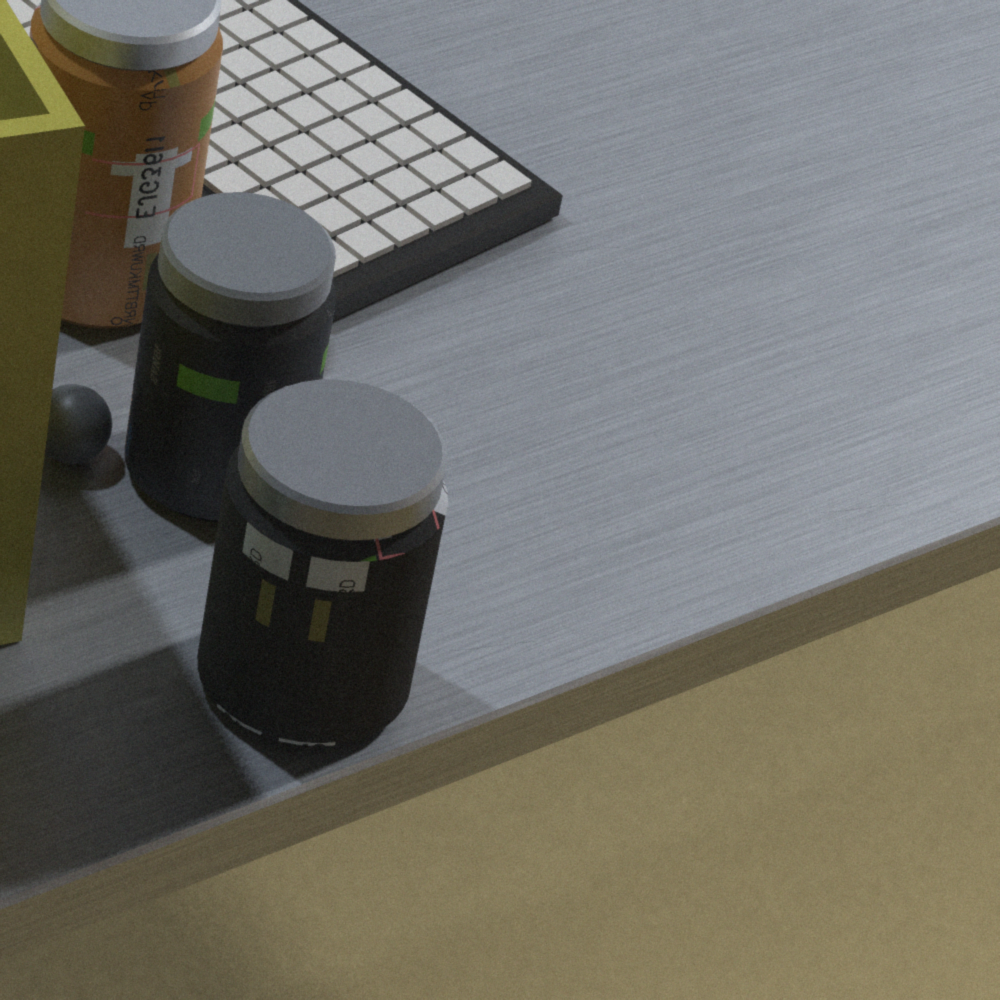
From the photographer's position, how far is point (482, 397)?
1.639 meters

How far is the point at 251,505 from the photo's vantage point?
1.426 m

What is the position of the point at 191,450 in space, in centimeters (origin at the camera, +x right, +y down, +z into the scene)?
(-10.9, -1.8, 153.2)

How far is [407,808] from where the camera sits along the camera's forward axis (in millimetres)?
2563

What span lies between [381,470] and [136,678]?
13.0 centimetres

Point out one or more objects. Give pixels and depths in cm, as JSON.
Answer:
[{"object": "ball", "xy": [77, 424], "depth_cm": 155.2}]

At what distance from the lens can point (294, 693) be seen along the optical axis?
145.5cm

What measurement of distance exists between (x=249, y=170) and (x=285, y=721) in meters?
0.311

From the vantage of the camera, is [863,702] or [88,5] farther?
[863,702]

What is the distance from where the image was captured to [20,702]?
1472mm

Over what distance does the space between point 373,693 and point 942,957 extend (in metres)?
1.136

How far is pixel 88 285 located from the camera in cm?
161.3

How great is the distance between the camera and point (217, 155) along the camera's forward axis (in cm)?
170.0

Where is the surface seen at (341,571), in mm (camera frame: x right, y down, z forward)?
(-52, 23, 1420)

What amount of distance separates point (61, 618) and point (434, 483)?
162mm

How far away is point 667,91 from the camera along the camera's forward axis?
1.815 metres

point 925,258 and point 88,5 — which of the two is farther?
point 925,258
